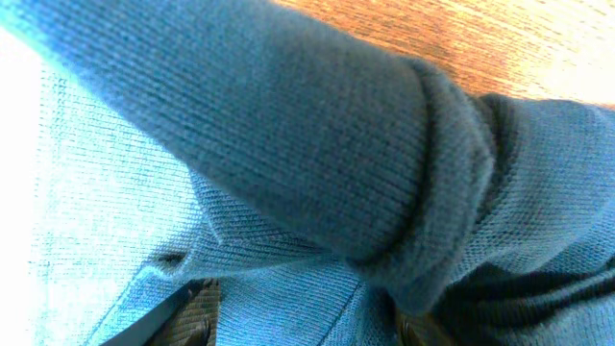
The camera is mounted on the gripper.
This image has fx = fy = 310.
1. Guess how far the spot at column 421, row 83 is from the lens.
Roughly 6.5 centimeters
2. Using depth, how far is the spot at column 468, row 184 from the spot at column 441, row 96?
Roughly 1.9 centimeters
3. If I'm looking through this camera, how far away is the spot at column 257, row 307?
Roughly 10.2 centimeters
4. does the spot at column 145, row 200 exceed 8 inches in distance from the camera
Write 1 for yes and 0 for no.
0
